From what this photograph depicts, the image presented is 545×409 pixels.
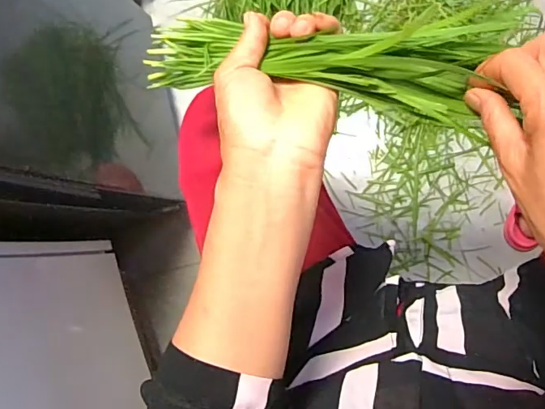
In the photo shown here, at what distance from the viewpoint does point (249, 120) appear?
28.6cm

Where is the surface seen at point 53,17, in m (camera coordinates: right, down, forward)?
(-0.504, -0.389, 0.986)

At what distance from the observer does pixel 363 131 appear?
0.888m

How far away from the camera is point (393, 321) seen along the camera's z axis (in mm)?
456

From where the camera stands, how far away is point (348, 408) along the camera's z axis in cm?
32.2

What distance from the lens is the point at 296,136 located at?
285 mm

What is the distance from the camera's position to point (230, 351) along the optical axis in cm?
30.6

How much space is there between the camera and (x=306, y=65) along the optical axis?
0.999 feet

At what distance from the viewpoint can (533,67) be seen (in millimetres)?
224

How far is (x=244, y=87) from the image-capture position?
295 millimetres

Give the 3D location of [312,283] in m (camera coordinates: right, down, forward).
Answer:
(0.036, 0.076, 0.471)
